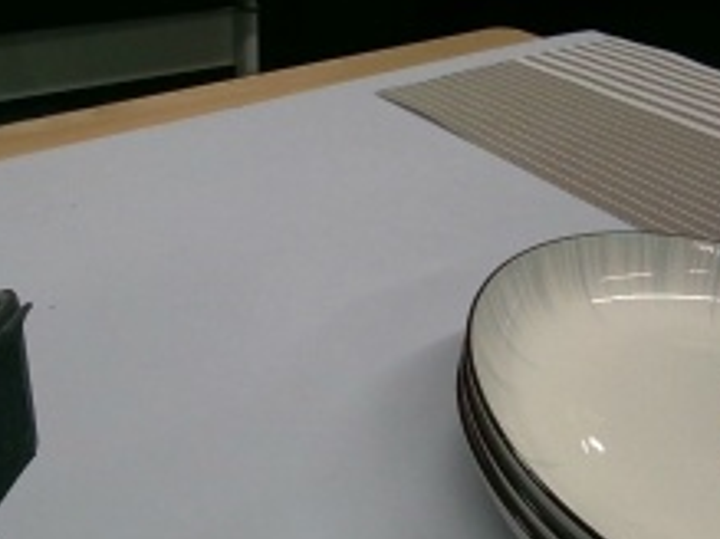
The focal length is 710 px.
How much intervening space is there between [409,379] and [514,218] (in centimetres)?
14.7

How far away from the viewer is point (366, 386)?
0.898ft

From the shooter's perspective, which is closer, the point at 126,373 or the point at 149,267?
the point at 126,373

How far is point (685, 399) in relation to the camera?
265 mm

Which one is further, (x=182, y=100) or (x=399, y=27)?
(x=399, y=27)

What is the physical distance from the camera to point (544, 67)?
59.6 centimetres

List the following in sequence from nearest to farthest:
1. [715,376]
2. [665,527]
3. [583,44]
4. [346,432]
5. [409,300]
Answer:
[665,527], [346,432], [715,376], [409,300], [583,44]

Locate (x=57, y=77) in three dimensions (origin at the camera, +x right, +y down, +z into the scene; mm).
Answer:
(-703, -447, 1608)

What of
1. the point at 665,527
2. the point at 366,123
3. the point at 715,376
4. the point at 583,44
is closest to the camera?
the point at 665,527

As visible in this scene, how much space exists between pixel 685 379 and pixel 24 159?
0.362 m

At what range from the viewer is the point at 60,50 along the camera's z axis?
1587mm

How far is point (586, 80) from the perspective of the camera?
575mm

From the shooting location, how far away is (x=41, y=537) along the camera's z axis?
0.664ft

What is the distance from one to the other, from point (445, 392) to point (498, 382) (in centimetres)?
3.7

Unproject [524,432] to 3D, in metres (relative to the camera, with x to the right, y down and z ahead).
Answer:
(0.053, 0.053, 0.233)

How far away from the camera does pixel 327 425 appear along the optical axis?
254 millimetres

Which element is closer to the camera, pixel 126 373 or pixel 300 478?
pixel 300 478

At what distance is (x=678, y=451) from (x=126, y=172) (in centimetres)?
31.1

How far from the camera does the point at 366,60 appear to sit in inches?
25.02

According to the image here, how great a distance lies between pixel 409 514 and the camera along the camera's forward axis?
8.92 inches

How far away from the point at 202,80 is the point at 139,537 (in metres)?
1.752

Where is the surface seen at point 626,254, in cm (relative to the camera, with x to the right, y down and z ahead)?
(10.7, -0.6, 29.6)

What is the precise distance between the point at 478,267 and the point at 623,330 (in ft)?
0.267
